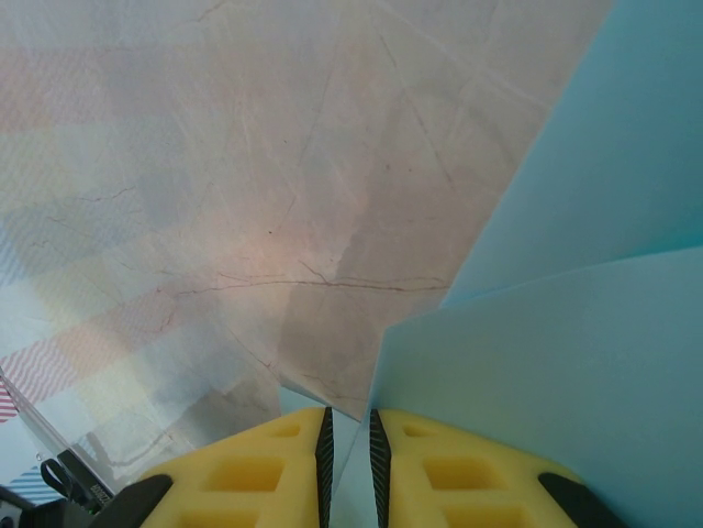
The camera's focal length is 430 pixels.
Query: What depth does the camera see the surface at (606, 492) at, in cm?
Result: It's about 6.0 cm away.
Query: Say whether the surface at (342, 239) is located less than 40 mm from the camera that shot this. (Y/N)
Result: N.
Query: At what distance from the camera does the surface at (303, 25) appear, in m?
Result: Around 0.066 m.
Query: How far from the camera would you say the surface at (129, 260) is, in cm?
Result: About 14.3 cm from the camera.
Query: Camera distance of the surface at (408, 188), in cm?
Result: Depth: 6.6 cm.
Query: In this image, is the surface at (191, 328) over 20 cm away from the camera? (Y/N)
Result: N.
